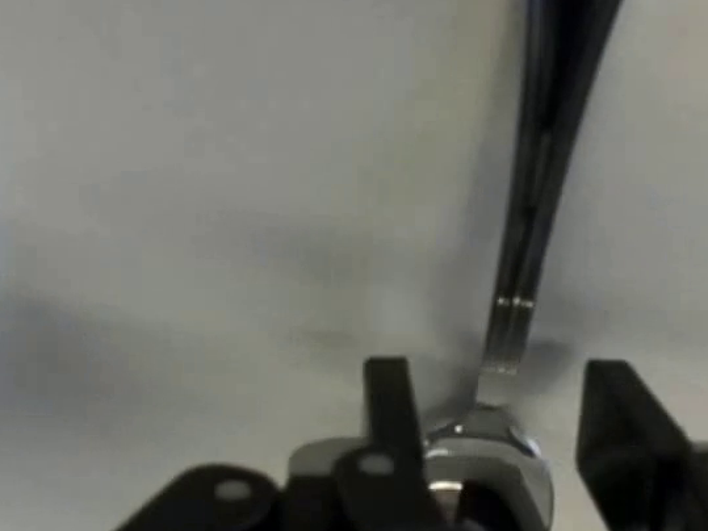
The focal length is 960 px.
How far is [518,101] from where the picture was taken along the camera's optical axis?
14.7cm

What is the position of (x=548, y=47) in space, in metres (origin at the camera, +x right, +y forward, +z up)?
(0.027, 0.140, 0.031)

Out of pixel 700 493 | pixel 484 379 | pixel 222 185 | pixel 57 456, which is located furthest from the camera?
pixel 57 456

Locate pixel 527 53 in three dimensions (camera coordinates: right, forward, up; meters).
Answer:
(0.025, 0.142, 0.030)

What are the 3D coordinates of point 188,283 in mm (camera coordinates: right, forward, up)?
(-30, 174, -3)

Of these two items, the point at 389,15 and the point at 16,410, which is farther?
the point at 16,410

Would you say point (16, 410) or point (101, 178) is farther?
point (16, 410)

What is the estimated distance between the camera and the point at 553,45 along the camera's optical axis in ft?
0.459

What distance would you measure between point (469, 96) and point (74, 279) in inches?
3.14

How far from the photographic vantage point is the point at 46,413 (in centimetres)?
19.9

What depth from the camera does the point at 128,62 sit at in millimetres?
149

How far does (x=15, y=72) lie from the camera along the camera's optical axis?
0.151 meters

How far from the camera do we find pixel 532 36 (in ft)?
0.457

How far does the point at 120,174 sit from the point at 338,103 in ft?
0.130

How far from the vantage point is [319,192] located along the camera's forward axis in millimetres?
160

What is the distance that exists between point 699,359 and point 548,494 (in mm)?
37

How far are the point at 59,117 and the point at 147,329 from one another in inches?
1.78

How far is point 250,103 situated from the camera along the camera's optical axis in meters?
0.151

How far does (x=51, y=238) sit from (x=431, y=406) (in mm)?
78

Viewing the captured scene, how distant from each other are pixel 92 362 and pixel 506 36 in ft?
0.334

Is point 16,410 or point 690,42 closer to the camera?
point 690,42

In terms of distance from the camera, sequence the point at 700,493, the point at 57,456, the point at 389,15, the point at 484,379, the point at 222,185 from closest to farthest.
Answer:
the point at 700,493, the point at 389,15, the point at 222,185, the point at 484,379, the point at 57,456

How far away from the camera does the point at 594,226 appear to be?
0.521ft
